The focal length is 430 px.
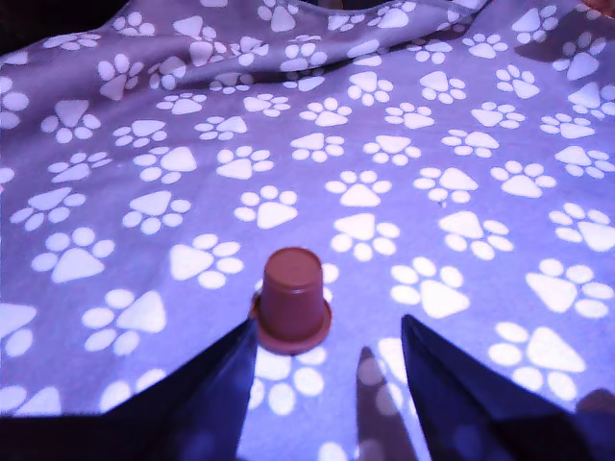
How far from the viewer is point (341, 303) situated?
0.17 metres

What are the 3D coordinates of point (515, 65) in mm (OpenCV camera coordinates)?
(149, -123, 317)

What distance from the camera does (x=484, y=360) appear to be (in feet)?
0.51

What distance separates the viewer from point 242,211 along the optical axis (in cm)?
21.5

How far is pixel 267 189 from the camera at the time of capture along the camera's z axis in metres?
0.23

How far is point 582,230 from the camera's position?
0.21m

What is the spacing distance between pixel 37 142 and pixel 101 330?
0.14 meters

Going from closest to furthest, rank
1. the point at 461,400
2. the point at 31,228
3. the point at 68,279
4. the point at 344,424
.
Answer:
the point at 461,400
the point at 344,424
the point at 68,279
the point at 31,228

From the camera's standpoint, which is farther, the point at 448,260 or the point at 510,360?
the point at 448,260

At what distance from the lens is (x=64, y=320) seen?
0.17 meters

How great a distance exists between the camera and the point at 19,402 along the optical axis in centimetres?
14.2

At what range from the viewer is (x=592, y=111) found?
0.954 ft

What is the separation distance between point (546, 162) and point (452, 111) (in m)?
0.07

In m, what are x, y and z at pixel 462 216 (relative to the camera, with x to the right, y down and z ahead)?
(0.075, -0.009, 0.214)

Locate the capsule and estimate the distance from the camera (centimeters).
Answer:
(290,299), 14.2 centimeters

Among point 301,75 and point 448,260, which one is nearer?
point 448,260

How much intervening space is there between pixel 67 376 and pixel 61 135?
16.6cm

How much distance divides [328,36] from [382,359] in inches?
10.32

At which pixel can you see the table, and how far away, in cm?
[452, 144], 26.1 cm
